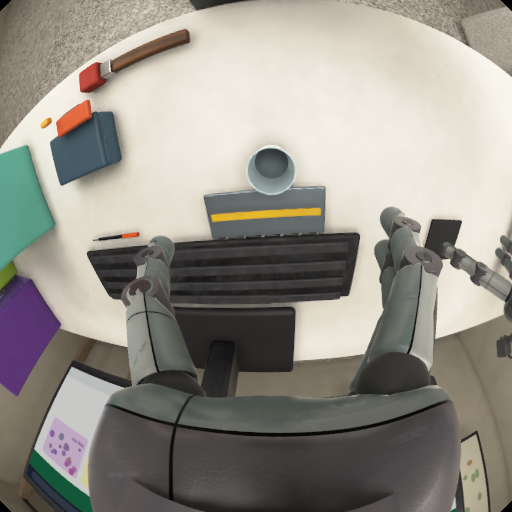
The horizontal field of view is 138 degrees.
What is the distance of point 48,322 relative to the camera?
0.736m

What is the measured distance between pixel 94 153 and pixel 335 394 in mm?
2390

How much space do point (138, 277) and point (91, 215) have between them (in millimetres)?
532

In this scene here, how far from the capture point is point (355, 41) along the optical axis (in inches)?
8.36

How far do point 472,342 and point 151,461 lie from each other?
10.573 ft

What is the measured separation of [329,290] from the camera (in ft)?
1.620

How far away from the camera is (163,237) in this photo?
0.424 feet

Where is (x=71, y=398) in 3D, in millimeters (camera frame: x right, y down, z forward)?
(-653, 505, 428)

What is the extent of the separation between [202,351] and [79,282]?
532 mm

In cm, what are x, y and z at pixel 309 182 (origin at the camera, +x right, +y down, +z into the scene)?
(10.1, -13.9, 38.0)

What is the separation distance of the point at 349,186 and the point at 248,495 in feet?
1.434

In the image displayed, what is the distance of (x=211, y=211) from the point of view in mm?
419

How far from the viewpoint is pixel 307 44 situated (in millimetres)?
232

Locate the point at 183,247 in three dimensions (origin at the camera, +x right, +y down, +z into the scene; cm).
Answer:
(-16.2, -1.9, 45.7)

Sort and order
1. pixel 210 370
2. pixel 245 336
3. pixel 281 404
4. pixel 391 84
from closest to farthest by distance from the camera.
pixel 281 404, pixel 391 84, pixel 210 370, pixel 245 336

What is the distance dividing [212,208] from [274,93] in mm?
252

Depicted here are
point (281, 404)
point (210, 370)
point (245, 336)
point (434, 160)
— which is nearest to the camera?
point (281, 404)

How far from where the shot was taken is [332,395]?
1.708 meters

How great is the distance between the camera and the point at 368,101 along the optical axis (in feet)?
0.913

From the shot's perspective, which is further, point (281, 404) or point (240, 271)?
point (240, 271)

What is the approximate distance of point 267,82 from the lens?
283 millimetres

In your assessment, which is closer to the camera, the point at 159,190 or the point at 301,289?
the point at 159,190

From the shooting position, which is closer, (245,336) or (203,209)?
(203,209)
